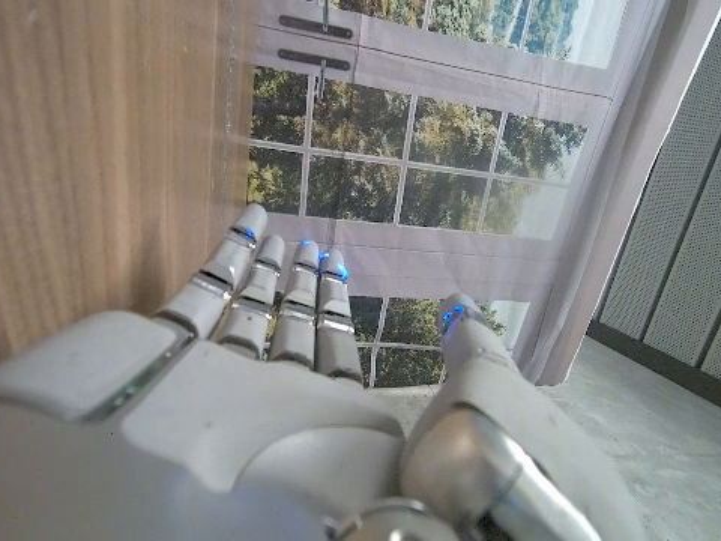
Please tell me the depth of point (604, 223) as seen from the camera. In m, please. 0.781
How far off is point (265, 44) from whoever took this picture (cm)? 56.4
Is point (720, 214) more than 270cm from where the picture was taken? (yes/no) No
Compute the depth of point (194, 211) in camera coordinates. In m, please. 0.251
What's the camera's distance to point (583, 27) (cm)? 66.8
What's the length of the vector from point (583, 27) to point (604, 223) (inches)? 14.5
